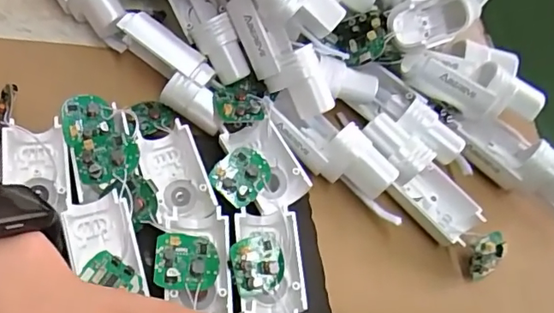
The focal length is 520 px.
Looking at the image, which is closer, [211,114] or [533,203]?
[211,114]

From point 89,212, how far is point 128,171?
3.0 centimetres

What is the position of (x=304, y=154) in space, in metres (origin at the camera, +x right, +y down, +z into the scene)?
(0.017, -0.001, 0.335)

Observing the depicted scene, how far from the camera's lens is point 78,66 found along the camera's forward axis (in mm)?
341

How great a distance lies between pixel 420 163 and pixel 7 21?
0.288 m

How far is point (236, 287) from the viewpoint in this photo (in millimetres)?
276

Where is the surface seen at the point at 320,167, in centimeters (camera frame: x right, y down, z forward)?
(2.7, 0.7, 33.7)

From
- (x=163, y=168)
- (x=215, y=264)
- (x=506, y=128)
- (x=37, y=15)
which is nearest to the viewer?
(x=215, y=264)

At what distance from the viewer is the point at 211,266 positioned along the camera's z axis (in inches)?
10.88

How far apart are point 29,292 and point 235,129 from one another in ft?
0.578

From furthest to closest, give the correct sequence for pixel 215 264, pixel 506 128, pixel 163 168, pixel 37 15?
pixel 506 128
pixel 37 15
pixel 163 168
pixel 215 264

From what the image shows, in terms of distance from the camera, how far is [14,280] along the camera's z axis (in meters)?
0.186

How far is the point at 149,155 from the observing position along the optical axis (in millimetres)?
313

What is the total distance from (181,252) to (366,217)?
13.4 centimetres

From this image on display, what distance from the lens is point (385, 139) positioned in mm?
340

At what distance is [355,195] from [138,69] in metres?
0.167

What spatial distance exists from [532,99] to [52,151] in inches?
12.23

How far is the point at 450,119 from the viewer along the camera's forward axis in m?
0.376

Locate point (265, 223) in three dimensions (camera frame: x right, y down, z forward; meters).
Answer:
(-0.007, 0.039, 0.311)

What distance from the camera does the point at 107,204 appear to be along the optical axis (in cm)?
27.6

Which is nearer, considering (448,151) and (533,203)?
(448,151)

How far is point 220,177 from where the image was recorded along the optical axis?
0.300 m
